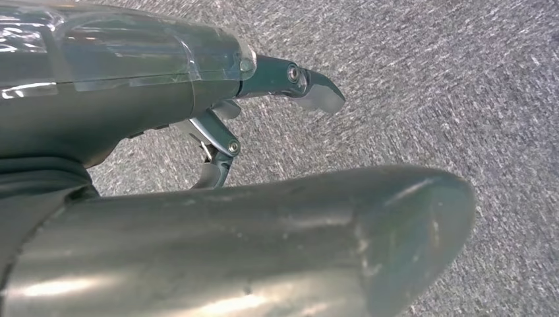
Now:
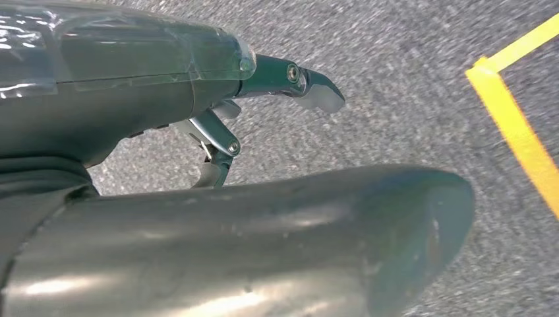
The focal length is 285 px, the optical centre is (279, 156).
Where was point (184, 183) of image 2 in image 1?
[186, 180]
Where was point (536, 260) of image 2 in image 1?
[542, 258]
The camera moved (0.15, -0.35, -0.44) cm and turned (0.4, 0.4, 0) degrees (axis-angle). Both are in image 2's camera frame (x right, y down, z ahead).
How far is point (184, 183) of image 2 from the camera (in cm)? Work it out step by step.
Same point in image 1: (186, 180)
Lens distortion: small
With the camera's turn undone = (186, 180) rotated by (-0.4, -0.4, 0) degrees = (184, 182)
Parallax in y = 182 − 183 = -1 px, too small to triangulate
Depth by eye ≈ 64.8 cm
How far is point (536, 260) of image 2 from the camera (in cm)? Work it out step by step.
Same point in image 1: (542, 258)
Lens distortion: small
With the camera's turn undone = (542, 258) rotated by (-0.4, -0.4, 0) degrees = (539, 260)
Parallax in x = 539 − 536 = 3 px, too small to triangulate
Depth by eye ≈ 47.6 cm
